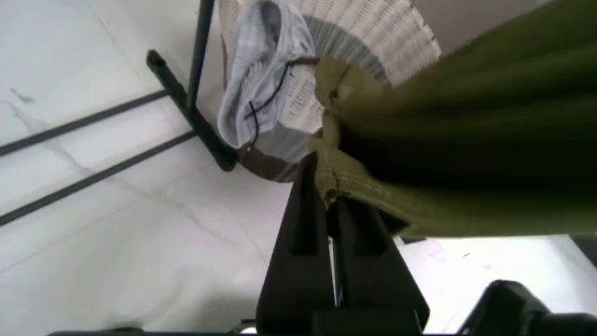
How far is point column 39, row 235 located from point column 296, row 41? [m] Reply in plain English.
Estimated: 0.654 m.
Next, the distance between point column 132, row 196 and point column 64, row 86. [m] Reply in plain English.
Roughly 0.334 m in a straight line.
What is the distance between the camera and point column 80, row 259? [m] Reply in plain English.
Around 0.636 m.
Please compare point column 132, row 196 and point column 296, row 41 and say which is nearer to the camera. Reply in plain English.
Point column 296, row 41 is the nearer one.
